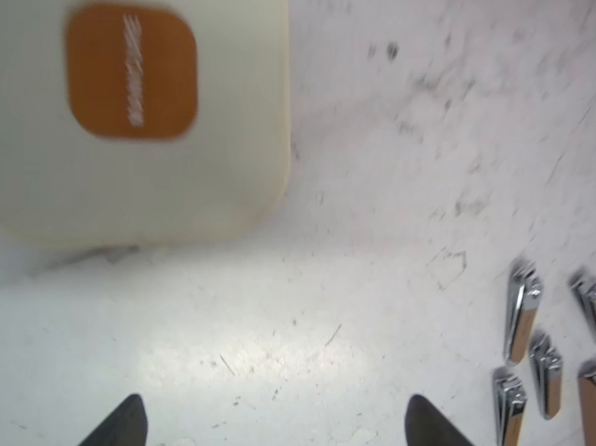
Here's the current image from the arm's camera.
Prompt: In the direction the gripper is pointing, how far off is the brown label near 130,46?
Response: 5.7 cm

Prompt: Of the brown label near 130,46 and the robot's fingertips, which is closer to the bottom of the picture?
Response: the robot's fingertips

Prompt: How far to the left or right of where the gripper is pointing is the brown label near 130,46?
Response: left by 4.9 cm

